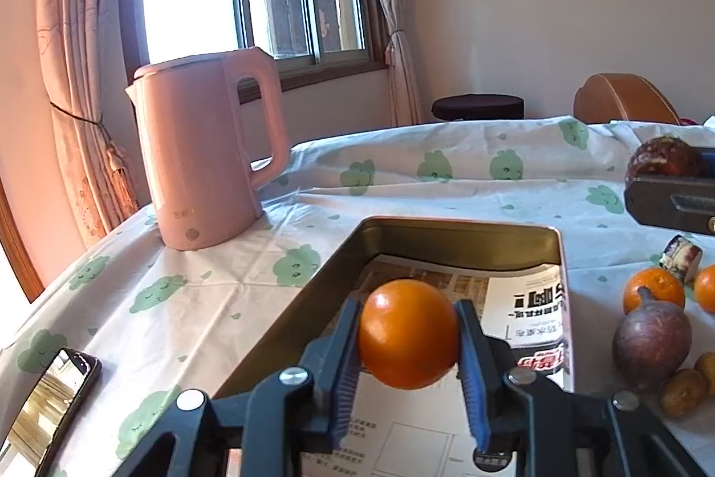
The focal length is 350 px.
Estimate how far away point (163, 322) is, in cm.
23.3
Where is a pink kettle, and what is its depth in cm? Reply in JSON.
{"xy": [201, 178], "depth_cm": 33.1}
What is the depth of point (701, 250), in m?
0.205
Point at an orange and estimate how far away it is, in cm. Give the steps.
Pixel: (407, 330)
Edge pixels: (358, 334), (458, 334)
Span in the image = 458 - 358 = 100 px
Real span ~ 3.0 cm
Distance from the camera = focal length * real span / span in the image = 350 * 3.0 / 100 = 10.5 cm
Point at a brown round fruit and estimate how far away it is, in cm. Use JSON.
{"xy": [651, 345], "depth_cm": 13.3}
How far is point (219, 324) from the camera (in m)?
0.232
